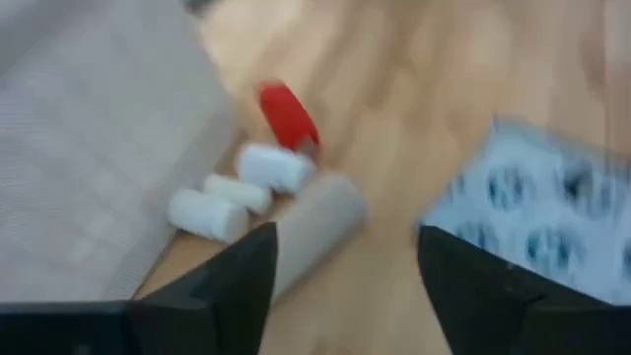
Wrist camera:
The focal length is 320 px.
**Does the beige roll near x=315, y=232 lie on the left-hand or right-hand side of the gripper?**
Left

**The beige roll near x=315, y=232: how far in front of the fingers, along the direction the hand points?**
140 mm

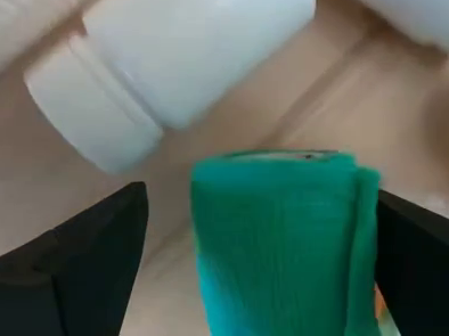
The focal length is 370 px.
**Does the white bottle near x=181, y=40 lie on the left-hand or right-hand side of the gripper?**
Left

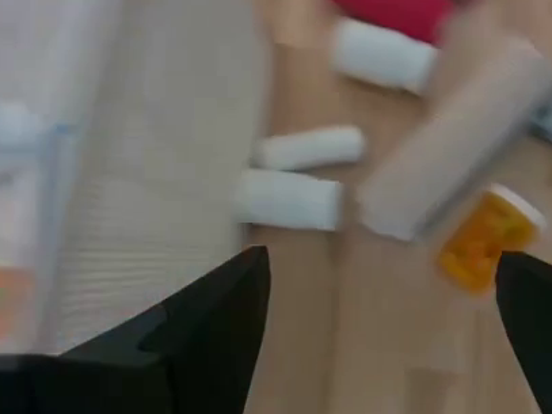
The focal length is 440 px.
**Does the bin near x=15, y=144 lie on the left-hand or right-hand side of the gripper?**
Left

